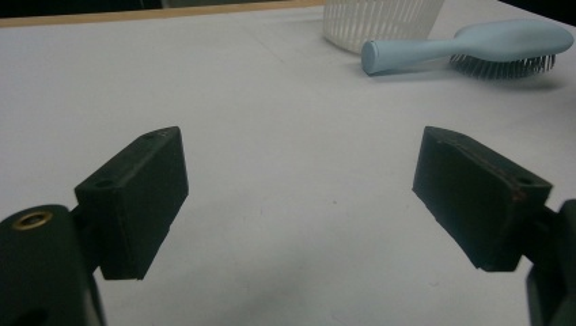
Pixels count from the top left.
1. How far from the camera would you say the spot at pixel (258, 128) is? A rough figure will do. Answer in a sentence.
In this image, the depth of the spot at pixel (258, 128) is roughly 211 millimeters.
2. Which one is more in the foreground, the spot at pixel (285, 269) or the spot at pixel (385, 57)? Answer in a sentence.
Comparing the spot at pixel (285, 269) and the spot at pixel (385, 57), the smaller distance from the camera belongs to the spot at pixel (285, 269).
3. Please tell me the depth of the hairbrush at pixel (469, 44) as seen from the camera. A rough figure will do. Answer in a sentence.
The estimated depth of the hairbrush at pixel (469, 44) from the camera is 291 millimeters.
